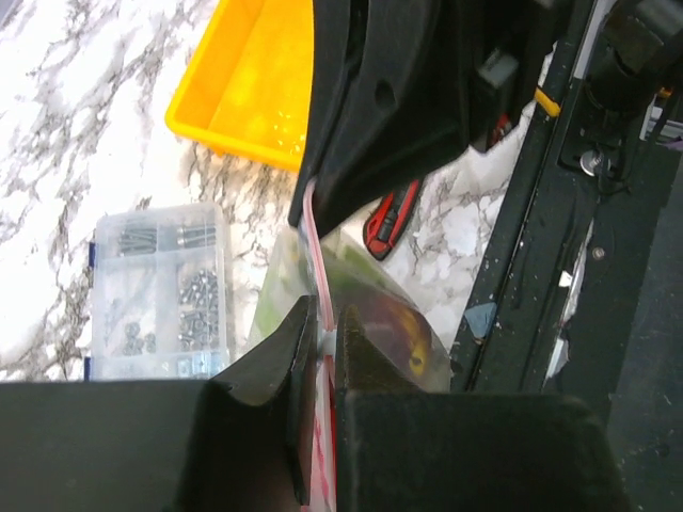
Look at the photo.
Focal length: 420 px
(1) Need to know the nearer one: the spot at pixel (444, 244) or the spot at pixel (298, 238).
(A) the spot at pixel (444, 244) (B) the spot at pixel (298, 238)
Solution: (B) the spot at pixel (298, 238)
(2) Let me know the depth of the spot at pixel (106, 53).
(A) 0.204 metres (B) 0.541 metres (C) 0.880 metres (D) 0.332 metres
Solution: (B) 0.541 metres
(3) What is the distance between the camera and the spot at pixel (355, 204)?
(A) 0.182 metres (B) 0.110 metres (C) 0.504 metres (D) 0.303 metres
Solution: (A) 0.182 metres
(4) Am I right that the spot at pixel (112, 283) is closer to the camera than the spot at pixel (657, 72), or not?
(A) Yes (B) No
Solution: (B) No
